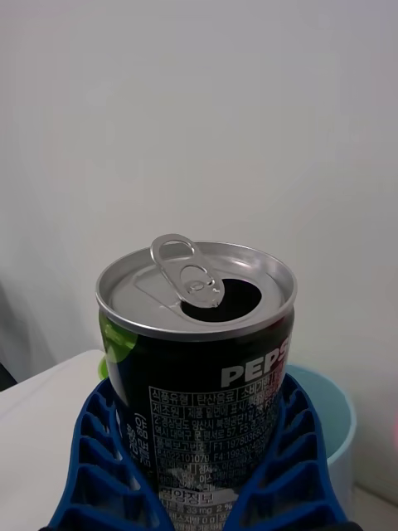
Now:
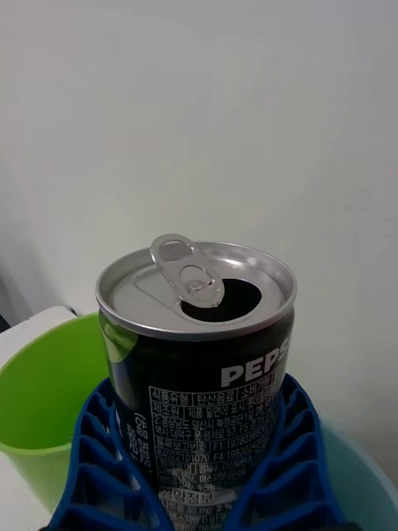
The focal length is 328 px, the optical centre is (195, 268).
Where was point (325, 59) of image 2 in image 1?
[299, 186]
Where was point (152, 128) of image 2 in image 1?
[203, 212]
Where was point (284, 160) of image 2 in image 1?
[282, 231]
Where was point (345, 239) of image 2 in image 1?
[316, 272]
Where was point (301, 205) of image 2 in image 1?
[292, 255]
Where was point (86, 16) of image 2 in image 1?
[167, 151]
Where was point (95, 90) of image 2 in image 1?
[165, 188]
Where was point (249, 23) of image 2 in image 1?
[262, 167]
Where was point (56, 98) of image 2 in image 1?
[133, 190]
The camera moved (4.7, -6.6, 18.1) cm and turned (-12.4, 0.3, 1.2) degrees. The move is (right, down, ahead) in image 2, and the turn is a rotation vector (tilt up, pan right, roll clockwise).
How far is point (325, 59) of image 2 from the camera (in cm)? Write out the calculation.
In image 1: (299, 186)
Lens distortion: small
Without the rotation = (299, 186) rotated by (12.4, -0.3, -1.2) degrees = (303, 103)
Disparity in y = 103 − 59 = 44 px
Pixels from centre = 103 − 268 = -165 px
Depth = (focal length × move down − pixels from centre × move ahead) ÷ disparity = (328 × (-6.6) − (-165) × 18.1) ÷ 44 = (-2164.8 − (-2986.5)) ÷ 44 = 821.7 ÷ 44 = 18.7 cm
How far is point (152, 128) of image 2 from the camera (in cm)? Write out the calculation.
In image 1: (203, 212)
Lens distortion: small
Without the rotation = (203, 212) rotated by (12.4, -0.3, -1.2) degrees = (200, 135)
Disparity in x = 200 − 152 = 48 px
Pixels from centre = 200 − 195 = 5 px
Depth = (focal length × move right − pixels from centre × move ahead) ÷ disparity = (328 × 4.7 − 5 × 18.1) ÷ 48 = (1541.6 − 90.5) ÷ 48 = 1451.1 ÷ 48 = 30.2 cm
